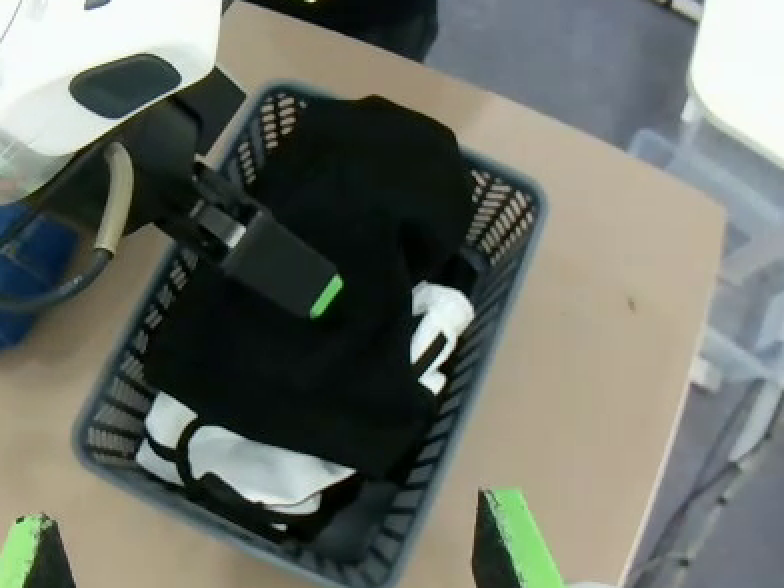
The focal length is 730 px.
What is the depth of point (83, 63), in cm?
19.0
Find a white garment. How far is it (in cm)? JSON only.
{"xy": [285, 479], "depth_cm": 44.0}
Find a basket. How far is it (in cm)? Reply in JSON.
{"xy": [129, 403], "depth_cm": 49.6}
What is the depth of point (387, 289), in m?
0.413
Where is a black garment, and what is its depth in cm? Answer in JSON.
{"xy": [369, 179], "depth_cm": 40.3}
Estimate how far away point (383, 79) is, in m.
0.642
